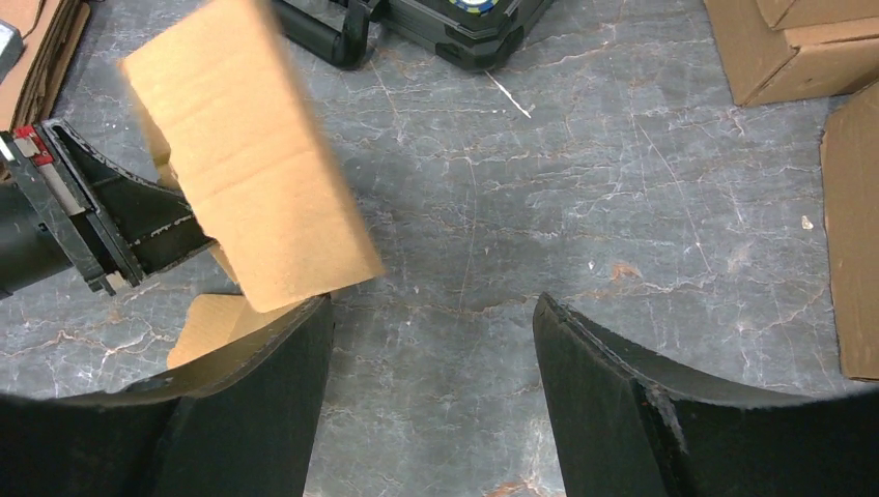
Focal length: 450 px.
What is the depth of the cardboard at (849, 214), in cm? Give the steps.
Real size ~ 17.7 cm
Edge pixels: (849, 99), (849, 377)
Size in pixels = 377 - 99 = 278 px
Depth = focal length * real size / size in pixels = 450 * 17.7 / 278 = 28.7 cm
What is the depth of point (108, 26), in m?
0.428
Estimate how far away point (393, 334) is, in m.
0.317
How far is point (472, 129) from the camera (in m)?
0.347
